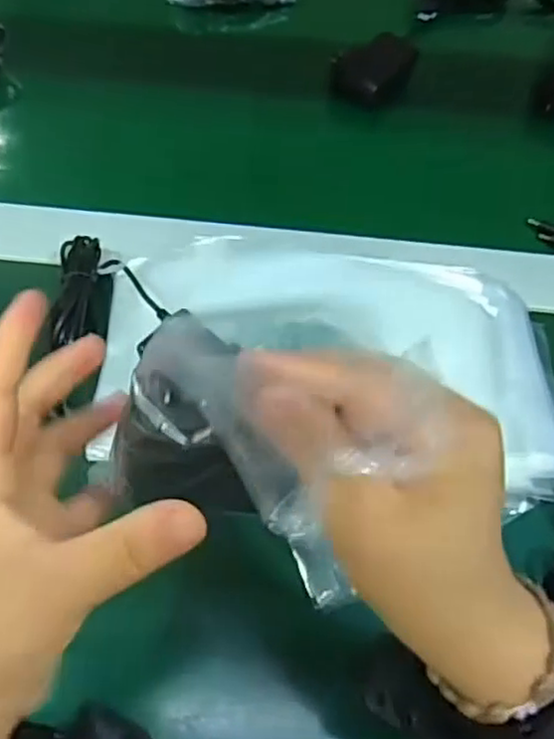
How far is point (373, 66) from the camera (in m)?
0.577
